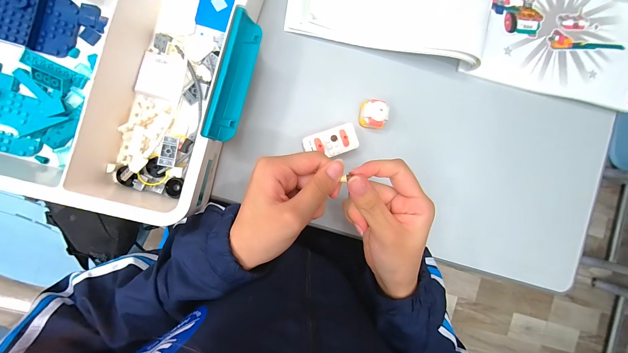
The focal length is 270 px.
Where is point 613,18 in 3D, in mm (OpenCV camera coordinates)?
(417, -221, 371)

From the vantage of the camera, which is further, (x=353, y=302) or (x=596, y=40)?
(x=596, y=40)

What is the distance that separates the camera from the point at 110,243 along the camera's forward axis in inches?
19.20

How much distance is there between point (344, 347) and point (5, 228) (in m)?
0.72

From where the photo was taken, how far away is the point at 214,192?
12.42 inches

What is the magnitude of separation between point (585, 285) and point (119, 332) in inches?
65.74

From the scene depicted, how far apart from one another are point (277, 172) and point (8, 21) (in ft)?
1.07

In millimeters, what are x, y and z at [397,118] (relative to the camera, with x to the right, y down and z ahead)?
(110, -77, 353)

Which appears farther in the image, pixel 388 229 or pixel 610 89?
pixel 610 89

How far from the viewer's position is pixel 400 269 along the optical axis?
23.5cm

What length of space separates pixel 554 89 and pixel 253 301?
1.528ft

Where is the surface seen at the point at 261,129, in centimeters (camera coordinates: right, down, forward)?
(-6.4, -5.7, 32.6)

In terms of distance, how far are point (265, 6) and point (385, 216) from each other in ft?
0.92

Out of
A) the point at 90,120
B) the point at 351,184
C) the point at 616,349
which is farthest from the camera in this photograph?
the point at 616,349

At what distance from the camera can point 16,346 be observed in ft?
0.72

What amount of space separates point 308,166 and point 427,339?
0.763ft

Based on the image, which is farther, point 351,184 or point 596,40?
point 596,40

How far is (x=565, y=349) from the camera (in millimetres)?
1123

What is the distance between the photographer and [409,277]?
24.4cm

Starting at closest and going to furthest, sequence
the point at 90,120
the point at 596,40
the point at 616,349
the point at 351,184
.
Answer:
the point at 351,184 → the point at 90,120 → the point at 596,40 → the point at 616,349

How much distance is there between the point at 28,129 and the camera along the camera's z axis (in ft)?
0.91

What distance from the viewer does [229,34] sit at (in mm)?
250

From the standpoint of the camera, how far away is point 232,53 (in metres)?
0.25
